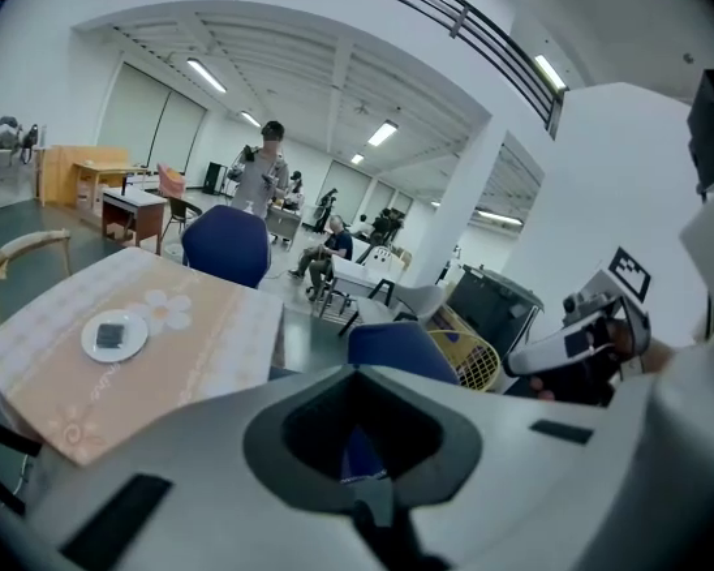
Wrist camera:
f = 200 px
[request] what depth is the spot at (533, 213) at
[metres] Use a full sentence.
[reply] The spot at (533, 213) is at a depth of 1.57 metres.
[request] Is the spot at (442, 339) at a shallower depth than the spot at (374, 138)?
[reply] Yes
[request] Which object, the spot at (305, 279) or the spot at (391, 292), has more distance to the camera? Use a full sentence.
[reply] For the spot at (305, 279) versus the spot at (391, 292), the deeper object is the spot at (305, 279).
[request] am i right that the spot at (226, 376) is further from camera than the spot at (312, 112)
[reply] No
